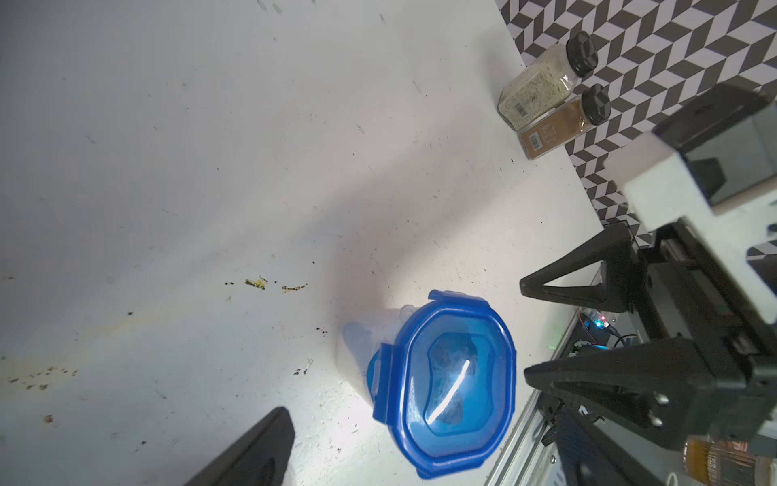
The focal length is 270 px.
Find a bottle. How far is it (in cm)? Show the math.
Position in the image: (540, 88)
Edge pixels: (533, 62), (566, 98)
Span in the image = √((566 − 533)² + (98 − 62)²) = 49 px
True span ≈ 6.0 cm
Distance = focal length × true span ÷ span in the image = 270 × 6.0 ÷ 49 = 33.1 cm
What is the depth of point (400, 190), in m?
0.30
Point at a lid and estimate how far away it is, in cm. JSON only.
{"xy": [446, 368], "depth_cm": 14.5}
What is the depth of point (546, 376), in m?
0.17
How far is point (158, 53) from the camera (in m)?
0.21
